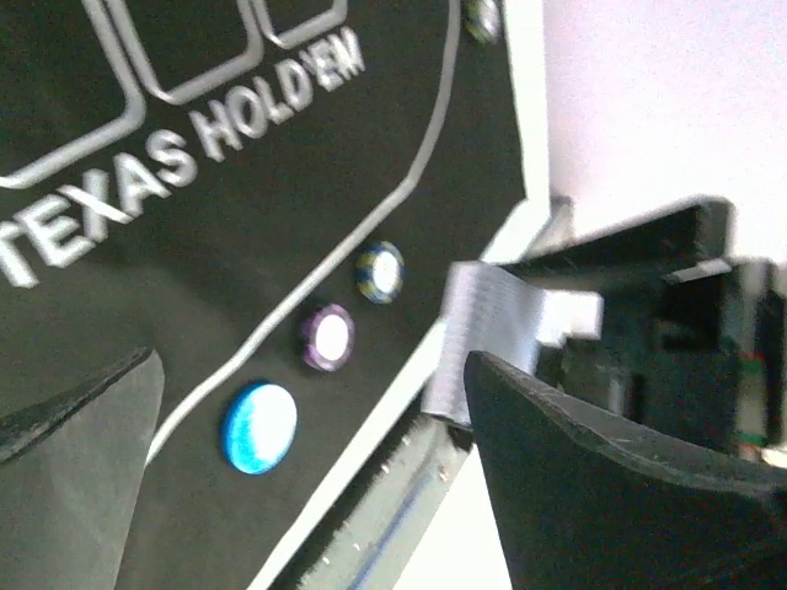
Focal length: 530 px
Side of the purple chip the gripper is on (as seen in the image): left
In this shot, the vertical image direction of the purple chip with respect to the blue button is up.
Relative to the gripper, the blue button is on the left.
